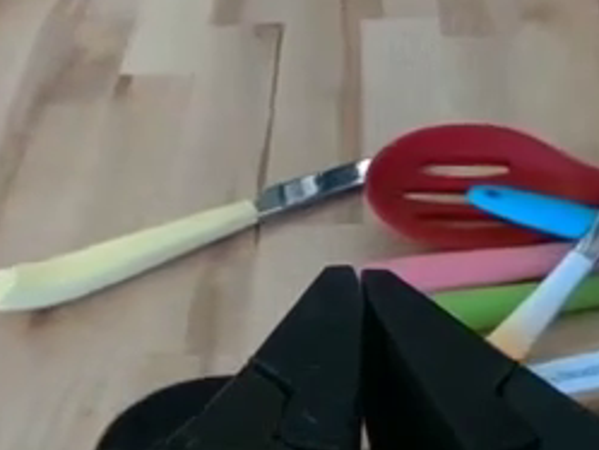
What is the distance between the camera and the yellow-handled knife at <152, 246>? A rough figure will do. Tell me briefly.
It's 33 cm away.

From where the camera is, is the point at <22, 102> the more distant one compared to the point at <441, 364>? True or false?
true

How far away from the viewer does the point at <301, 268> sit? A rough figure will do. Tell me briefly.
33 cm, roughly.

